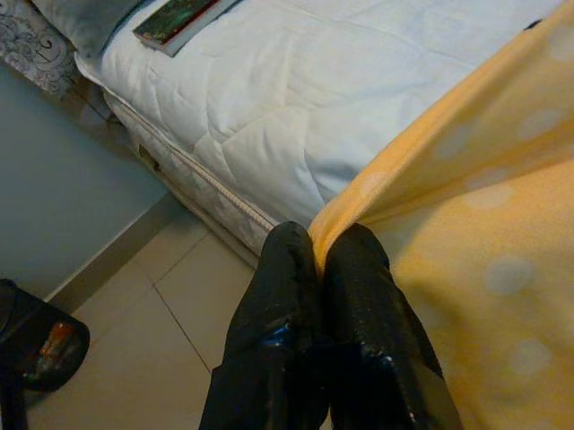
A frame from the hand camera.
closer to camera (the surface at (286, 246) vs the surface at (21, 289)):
The surface at (286, 246).
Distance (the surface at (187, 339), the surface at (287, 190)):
27.3 inches.
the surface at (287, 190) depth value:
12.8 inches.
